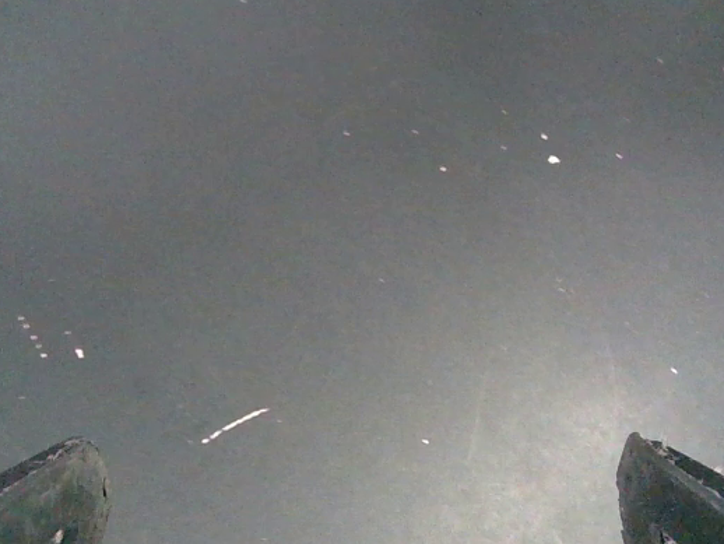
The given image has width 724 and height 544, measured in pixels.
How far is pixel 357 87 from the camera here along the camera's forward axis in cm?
38.1

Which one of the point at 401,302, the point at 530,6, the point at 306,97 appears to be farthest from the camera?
the point at 530,6

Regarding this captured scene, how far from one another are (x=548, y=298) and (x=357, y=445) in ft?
0.513

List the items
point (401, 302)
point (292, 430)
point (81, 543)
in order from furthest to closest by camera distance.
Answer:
point (401, 302) → point (292, 430) → point (81, 543)

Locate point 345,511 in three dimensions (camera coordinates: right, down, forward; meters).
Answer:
(-0.009, 0.141, 0.321)

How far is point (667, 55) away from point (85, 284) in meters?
0.441

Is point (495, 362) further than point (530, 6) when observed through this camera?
No

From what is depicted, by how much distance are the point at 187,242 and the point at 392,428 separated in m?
0.172

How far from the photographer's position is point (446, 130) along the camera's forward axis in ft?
1.247

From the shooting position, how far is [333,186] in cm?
36.3

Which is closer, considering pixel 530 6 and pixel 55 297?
pixel 55 297

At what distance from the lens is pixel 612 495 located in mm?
338

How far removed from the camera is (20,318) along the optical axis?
0.327 metres

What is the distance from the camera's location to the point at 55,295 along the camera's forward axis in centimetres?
33.2

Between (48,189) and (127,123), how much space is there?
6.5cm

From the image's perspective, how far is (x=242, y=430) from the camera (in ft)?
1.068

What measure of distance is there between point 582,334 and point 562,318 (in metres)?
0.017

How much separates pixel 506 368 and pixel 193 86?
0.912 ft

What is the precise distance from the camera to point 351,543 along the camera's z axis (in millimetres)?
318

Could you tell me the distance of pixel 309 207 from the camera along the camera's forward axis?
14.13 inches

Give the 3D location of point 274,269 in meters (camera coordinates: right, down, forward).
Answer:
(-0.055, -0.002, 0.348)

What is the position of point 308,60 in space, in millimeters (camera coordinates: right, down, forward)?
(-37, -146, 382)

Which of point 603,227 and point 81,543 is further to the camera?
point 603,227
